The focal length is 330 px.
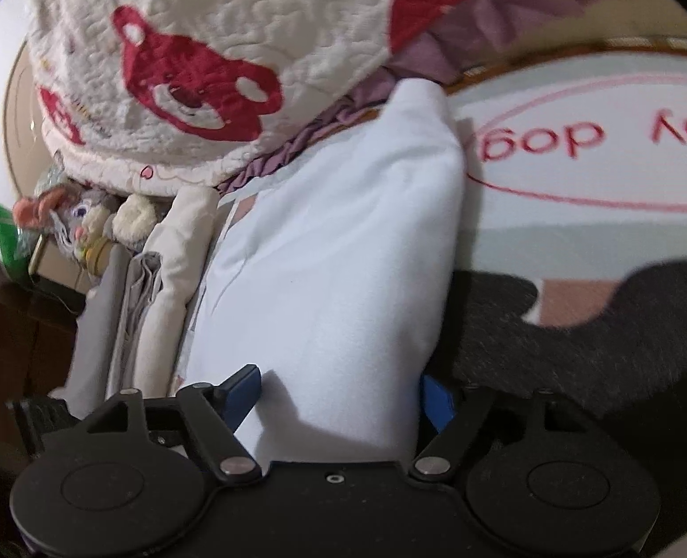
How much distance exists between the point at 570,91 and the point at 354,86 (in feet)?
0.639

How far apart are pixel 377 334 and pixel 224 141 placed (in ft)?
1.384

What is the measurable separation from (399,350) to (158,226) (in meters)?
0.478

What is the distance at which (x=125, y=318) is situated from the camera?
376 mm

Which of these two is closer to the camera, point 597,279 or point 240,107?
point 597,279

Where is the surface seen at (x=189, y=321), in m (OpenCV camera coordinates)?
(-0.210, 0.057, 0.415)

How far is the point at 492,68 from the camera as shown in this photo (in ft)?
0.646

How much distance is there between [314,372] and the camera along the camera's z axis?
0.390 feet

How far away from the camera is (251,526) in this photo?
39mm

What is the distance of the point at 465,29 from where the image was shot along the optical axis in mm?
176

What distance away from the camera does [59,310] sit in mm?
628

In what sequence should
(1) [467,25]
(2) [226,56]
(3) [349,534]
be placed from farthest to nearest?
(2) [226,56]
(1) [467,25]
(3) [349,534]

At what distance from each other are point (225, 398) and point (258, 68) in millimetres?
303

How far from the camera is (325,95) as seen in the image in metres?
0.292

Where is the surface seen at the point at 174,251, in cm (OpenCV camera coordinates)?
(-23.6, -4.0, 42.1)

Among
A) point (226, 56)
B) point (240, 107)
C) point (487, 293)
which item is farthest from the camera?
point (240, 107)

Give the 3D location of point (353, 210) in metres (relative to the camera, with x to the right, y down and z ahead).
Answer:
(0.005, -0.036, 0.171)

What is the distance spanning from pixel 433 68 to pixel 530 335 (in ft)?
0.709

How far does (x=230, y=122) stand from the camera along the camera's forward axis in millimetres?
367

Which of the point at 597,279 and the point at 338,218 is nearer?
the point at 597,279

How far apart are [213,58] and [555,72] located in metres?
0.302

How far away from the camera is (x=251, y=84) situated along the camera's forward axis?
0.292 m

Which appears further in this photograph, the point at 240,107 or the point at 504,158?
the point at 240,107
